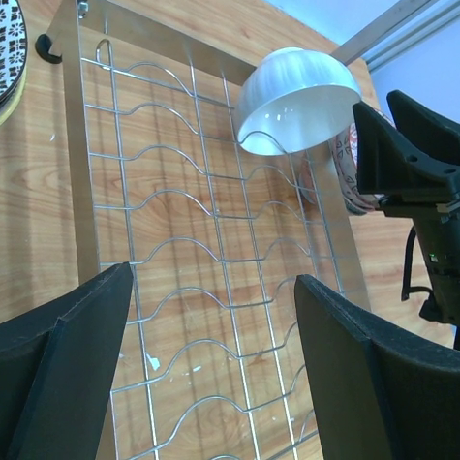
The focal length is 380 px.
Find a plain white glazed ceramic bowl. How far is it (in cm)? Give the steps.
Position in the image: (301, 77)
Opposite edges: (234, 118), (354, 78)
Size in pixels = sqrt((354 - 234)^2 + (118 - 78)^2) = 126 px
Real size ≈ 10.6 cm
Depth = focal length * real size / size in pixels = 380 * 10.6 / 126 = 32.0 cm
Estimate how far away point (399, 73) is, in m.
0.81
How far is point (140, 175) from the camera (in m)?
0.34
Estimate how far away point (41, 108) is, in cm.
29.2
